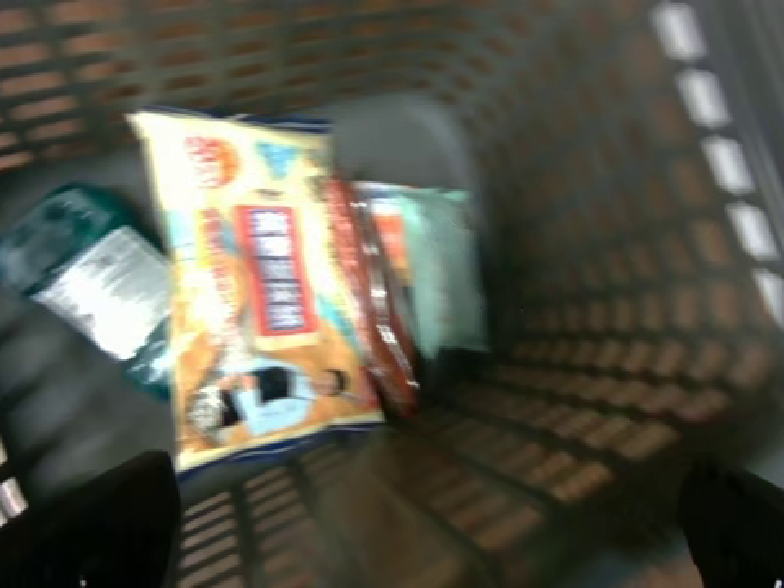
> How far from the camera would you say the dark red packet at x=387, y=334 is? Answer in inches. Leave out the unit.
14.2
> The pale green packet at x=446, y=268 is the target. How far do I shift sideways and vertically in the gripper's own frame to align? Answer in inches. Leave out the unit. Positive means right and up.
[0.6, -3.3]
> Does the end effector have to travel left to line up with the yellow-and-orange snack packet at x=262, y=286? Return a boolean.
True
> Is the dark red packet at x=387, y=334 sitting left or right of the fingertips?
left
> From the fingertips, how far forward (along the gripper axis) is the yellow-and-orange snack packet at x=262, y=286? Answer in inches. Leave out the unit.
8.7
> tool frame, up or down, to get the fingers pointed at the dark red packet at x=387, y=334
down
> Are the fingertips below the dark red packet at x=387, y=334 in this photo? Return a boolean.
True
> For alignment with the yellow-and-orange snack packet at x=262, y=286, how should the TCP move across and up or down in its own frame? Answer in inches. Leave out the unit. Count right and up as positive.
[-3.9, -2.6]
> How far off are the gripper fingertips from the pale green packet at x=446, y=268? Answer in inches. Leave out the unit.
11.9
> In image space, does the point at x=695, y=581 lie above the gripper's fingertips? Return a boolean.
False
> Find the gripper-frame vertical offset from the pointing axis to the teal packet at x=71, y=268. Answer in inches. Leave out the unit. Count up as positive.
-2.0
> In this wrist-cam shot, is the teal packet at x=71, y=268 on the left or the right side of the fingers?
left
